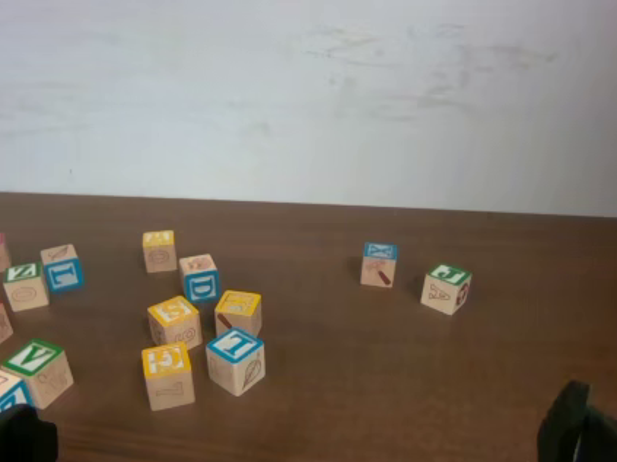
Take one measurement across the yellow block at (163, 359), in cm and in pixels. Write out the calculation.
Physical span: about 2.9 cm
Endpoints: (144, 363), (187, 356)
Apparent span = sqrt((187 - 144)^2 + (363 - 356)^2) = 44 px
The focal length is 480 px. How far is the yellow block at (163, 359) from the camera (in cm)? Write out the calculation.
Distance = focal length * physical span / apparent span = 480 * 2.9 / 44 = 31.6 cm
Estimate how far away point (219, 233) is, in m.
0.554
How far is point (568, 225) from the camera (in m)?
0.579
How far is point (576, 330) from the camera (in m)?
0.398
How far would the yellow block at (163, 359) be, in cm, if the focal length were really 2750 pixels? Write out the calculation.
Distance = focal length * physical span / apparent span = 2750 * 2.9 / 44 = 181.2 cm
